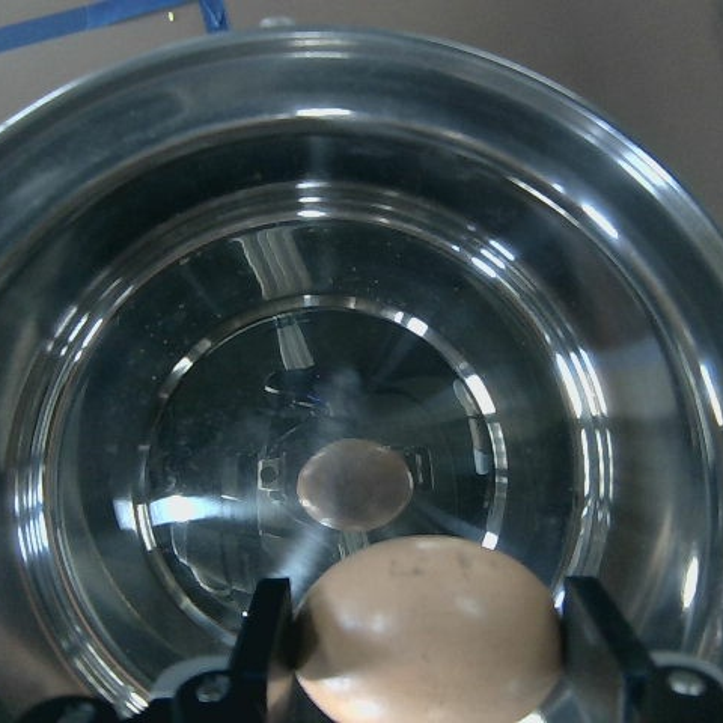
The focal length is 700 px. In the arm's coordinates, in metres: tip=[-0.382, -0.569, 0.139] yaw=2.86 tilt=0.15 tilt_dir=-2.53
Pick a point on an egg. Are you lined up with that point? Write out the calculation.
Egg: at (430, 628)
Where the gripper would land: (425, 613)
Offset right in the image ≈ -0.004 m
Offset up in the image ≈ 0.006 m (measured parallel to the ground, though from here the point appears below the landing spot)
Image right, in the arm's axes = (cos(yaw), sin(yaw)) = (cos(2.86), sin(2.86)) = (-0.961, 0.278)
Image up, in the arm's axes = (-sin(yaw), cos(yaw)) = (-0.278, -0.961)
Move = offset right * image right + offset up * image up = -0.004 * (-0.961, 0.278) + 0.006 * (-0.278, -0.961) = (0.002, -0.007) m
New position = tip + move = (-0.382, -0.569) + (0.002, -0.007) = (-0.380, -0.576) m
Length of the move = sqrt(0.002^2 + (-0.007)^2) = 0.007 m
Lined up (within 0.02 m)? 0.007 < 0.02, so yes
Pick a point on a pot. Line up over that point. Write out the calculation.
Pot: at (145, 332)
Where the gripper would land: (425, 613)
Offset right in the image ≈ -0.082 m
Offset up in the image ≈ 0.071 m
Image right, in the arm's axes = (cos(yaw), sin(yaw)) = (cos(2.86), sin(2.86)) = (-0.961, 0.278)
Image up, in the arm's axes = (-sin(yaw), cos(yaw)) = (-0.278, -0.961)
Move = offset right * image right + offset up * image up = -0.082 * (-0.961, 0.278) + 0.071 * (-0.278, -0.961) = (0.059, -0.091) m
New position = tip + move = (-0.382, -0.569) + (0.059, -0.091) = (-0.323, -0.660) m
Length of the move = sqrt(0.059^2 + (-0.091)^2) = 0.108 m
Lined up before the move (within 0.02 m)? 0.108 >= 0.02, so no
